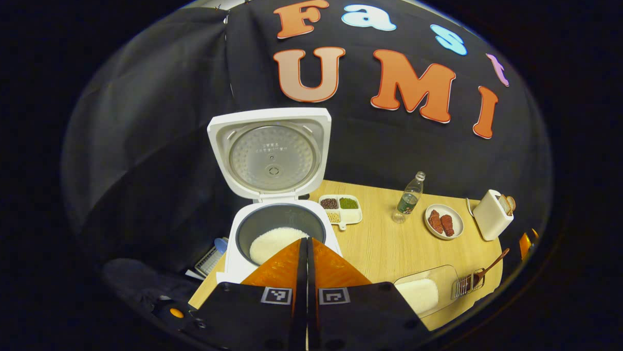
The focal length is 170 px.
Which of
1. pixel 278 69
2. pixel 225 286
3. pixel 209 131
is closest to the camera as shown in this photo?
pixel 225 286

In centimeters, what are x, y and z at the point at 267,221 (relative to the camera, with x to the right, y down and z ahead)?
(-12.1, 14.3, 42.7)

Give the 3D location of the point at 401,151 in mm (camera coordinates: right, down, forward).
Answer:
(400, -120, 642)

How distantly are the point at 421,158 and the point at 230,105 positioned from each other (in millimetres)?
1016

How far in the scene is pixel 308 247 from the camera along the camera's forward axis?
12.8 cm

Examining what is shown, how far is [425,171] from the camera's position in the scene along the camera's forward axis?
0.632 metres

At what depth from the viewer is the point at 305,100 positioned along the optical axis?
68.9cm

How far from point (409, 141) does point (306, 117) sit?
1.758 ft

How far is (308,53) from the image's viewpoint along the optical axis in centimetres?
53.4

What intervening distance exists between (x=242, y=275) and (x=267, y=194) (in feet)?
0.817

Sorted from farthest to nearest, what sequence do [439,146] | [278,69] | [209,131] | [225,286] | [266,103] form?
[266,103], [278,69], [439,146], [209,131], [225,286]

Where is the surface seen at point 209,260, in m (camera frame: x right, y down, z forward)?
(-0.607, 0.583, 0.719)

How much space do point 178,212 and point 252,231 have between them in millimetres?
445

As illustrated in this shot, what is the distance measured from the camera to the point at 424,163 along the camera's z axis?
61.4 centimetres

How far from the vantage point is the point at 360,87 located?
0.561m

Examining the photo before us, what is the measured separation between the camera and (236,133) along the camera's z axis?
0.287m

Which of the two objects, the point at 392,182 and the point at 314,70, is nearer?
the point at 314,70

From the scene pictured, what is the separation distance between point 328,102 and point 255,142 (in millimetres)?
481

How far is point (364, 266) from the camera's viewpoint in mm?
388

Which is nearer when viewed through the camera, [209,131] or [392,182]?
[209,131]

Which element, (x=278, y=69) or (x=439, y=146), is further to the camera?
(x=278, y=69)

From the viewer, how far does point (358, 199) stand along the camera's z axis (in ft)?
2.203

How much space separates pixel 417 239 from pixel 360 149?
0.495 m
